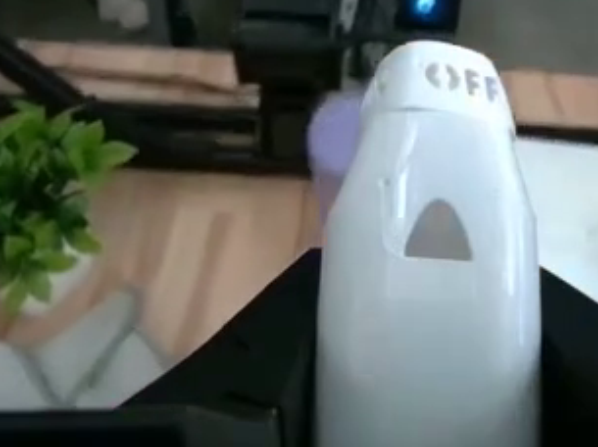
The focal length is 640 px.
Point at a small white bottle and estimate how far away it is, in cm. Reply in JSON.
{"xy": [430, 306], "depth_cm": 6.8}
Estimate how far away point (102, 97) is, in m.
0.598
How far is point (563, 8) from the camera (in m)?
2.538
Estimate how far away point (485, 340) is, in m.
0.068
